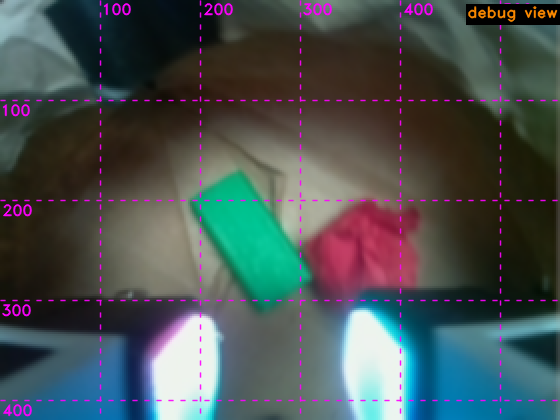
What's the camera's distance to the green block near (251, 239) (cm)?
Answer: roughly 13.8 cm
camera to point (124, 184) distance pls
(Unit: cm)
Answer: roughly 14.4 cm
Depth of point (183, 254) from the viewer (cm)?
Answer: roughly 14.2 cm
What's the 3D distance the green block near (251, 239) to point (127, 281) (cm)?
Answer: roughly 6.4 cm
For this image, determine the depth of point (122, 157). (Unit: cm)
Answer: roughly 14.5 cm
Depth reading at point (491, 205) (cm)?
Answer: roughly 14.5 cm
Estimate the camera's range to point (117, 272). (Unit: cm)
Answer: roughly 13.8 cm
